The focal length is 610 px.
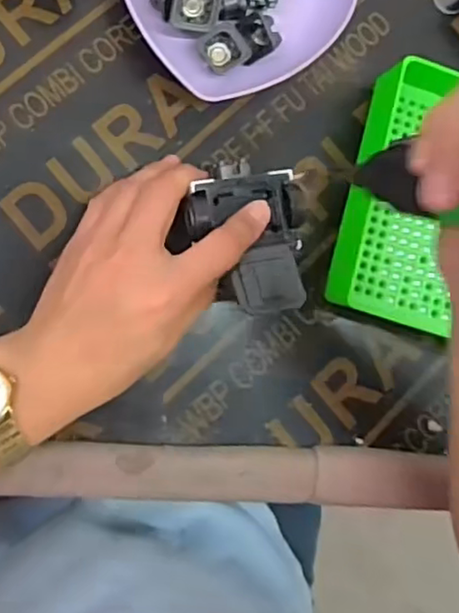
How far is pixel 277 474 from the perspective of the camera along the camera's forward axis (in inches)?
14.91

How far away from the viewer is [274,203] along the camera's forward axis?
332 millimetres

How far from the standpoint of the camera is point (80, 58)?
33.1 centimetres

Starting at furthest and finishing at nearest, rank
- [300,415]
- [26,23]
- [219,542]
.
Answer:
1. [219,542]
2. [300,415]
3. [26,23]

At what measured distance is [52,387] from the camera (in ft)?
0.97

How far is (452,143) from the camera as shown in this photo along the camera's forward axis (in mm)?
193

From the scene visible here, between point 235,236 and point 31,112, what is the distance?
0.14 m

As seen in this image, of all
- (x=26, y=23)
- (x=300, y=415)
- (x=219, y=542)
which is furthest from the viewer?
(x=219, y=542)

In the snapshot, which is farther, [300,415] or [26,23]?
[300,415]

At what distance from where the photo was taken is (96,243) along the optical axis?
0.30 meters

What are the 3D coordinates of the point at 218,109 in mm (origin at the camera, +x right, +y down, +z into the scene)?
(-6, -120, 360)

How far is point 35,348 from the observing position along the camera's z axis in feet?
0.97

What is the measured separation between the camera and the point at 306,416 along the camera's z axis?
387 mm

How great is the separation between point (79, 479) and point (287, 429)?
12.1cm

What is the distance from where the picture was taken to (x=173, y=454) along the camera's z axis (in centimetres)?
36.1

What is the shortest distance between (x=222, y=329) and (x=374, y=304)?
91 mm

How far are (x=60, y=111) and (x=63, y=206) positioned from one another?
56 millimetres

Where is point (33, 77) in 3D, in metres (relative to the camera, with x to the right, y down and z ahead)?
(-0.113, -0.133, 0.326)

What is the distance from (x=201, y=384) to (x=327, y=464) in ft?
0.27

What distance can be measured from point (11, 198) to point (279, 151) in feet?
0.54

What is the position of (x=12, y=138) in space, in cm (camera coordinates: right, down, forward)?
(-12.3, -9.5, 32.4)
